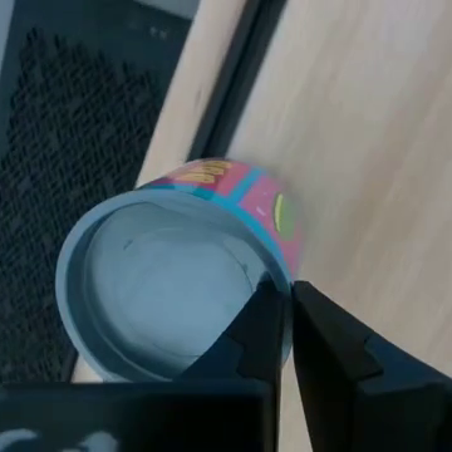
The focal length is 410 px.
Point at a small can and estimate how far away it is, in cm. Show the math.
Location: (172, 250)
Edges: (70, 338), (280, 187)
Span in the image = √((280 − 70)² + (338 − 187)²) = 259 px
Actual span ≈ 8.0 cm
Distance = focal length × actual span ÷ span in the image = 410 × 8.0 ÷ 259 = 12.7 cm
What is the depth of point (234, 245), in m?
0.113
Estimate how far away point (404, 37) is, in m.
0.146
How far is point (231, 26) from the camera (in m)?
0.165
